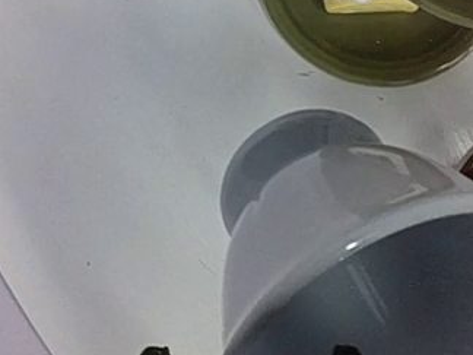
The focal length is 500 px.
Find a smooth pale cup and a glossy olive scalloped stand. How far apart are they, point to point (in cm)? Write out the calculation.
Smooth pale cup: pixel (464, 297), depth: about 13.1 cm
Glossy olive scalloped stand: pixel (371, 48), depth: about 31.8 cm
Gap across the image: about 9.7 cm
Depth gap = 31.8 - 13.1 = 18.7 cm
Total distance = sqrt(gap across the image^2 + depth gap^2) = sqrt(9.7^2 + 18.7^2) = 21.1 cm
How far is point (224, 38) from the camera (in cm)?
34.1
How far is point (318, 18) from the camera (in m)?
0.323
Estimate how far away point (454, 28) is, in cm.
30.5
